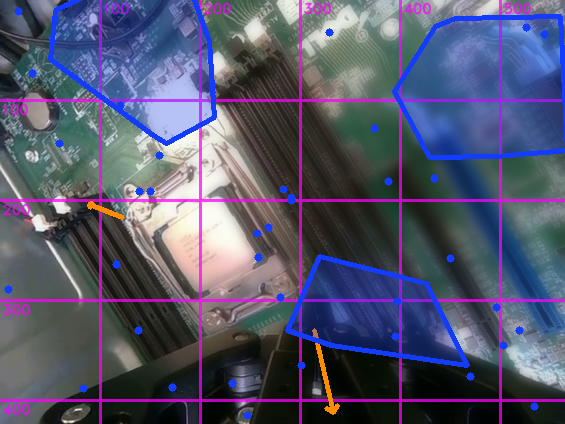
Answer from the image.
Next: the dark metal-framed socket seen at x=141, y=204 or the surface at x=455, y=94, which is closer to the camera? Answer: the surface at x=455, y=94
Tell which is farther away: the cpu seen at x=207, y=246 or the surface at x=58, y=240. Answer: the surface at x=58, y=240
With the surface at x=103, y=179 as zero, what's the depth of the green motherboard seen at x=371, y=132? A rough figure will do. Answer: -4 cm
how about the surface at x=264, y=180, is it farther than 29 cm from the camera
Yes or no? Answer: no
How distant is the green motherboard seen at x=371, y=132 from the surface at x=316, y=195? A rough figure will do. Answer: 4 cm
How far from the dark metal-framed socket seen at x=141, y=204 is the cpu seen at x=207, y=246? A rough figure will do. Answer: 4 cm
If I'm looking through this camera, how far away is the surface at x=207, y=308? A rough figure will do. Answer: 18 cm
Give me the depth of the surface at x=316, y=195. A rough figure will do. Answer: 16 cm
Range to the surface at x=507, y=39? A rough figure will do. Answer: 13 cm
